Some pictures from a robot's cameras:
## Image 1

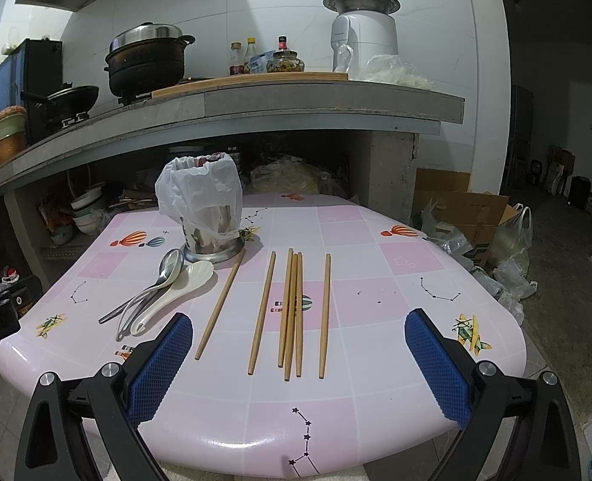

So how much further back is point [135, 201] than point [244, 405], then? About 56.0 cm.
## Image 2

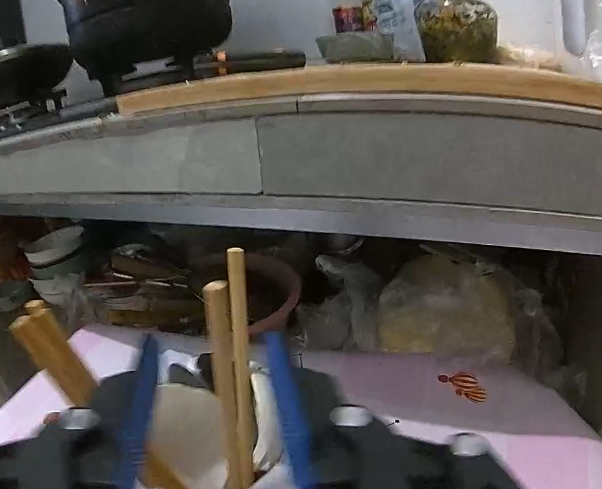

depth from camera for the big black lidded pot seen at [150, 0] About 43.8 cm.
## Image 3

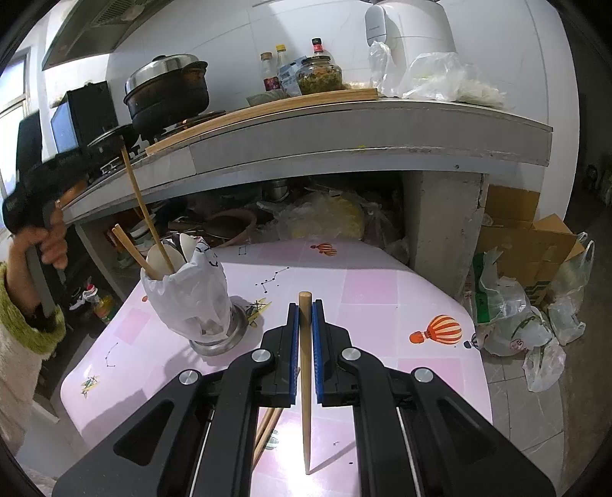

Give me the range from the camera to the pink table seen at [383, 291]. About 39.5 cm.
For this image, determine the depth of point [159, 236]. About 85.2 cm.
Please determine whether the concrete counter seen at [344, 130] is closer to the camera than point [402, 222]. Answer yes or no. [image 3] Yes.
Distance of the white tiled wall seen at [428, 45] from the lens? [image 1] About 84.1 cm.
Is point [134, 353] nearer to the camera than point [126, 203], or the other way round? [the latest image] Point [134, 353].
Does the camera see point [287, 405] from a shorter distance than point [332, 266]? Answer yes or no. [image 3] Yes.
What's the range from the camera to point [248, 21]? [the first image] About 80.0 cm.
